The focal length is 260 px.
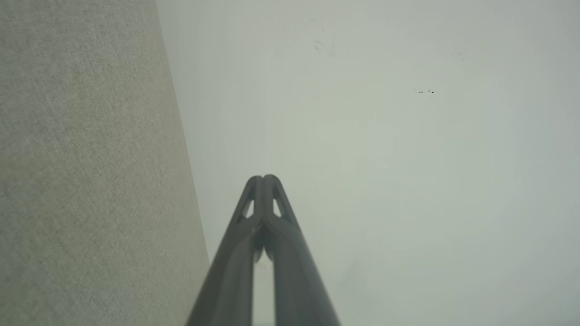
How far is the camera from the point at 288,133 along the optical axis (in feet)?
2.08

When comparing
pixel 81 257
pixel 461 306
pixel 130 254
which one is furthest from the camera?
pixel 461 306

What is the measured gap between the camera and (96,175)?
0.18 m

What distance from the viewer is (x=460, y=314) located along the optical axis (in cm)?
100.8

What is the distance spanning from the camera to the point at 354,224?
80.8 centimetres

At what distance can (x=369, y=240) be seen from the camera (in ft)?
2.79

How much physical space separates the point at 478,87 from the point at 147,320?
0.75m

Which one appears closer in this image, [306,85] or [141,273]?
[141,273]

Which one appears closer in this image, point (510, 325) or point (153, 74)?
point (153, 74)

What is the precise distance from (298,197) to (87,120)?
602 mm

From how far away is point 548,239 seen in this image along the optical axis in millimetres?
846

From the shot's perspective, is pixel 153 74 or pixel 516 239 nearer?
pixel 153 74

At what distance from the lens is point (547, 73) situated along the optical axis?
1.916 ft

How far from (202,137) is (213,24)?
0.829ft

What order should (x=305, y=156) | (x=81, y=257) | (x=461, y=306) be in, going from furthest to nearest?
(x=461, y=306)
(x=305, y=156)
(x=81, y=257)

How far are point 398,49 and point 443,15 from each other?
0.325 feet

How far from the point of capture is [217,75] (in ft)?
1.80

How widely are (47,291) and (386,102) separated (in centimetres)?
63.3

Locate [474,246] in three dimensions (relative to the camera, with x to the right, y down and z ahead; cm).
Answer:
(61.5, 28.0, 88.3)

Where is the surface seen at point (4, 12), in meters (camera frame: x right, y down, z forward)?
(-0.146, -0.077, 0.114)

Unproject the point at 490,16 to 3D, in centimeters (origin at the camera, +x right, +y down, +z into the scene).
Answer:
(39.8, -29.2, 52.0)

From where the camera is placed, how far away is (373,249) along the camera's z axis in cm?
87.2

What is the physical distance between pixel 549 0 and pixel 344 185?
57.3cm
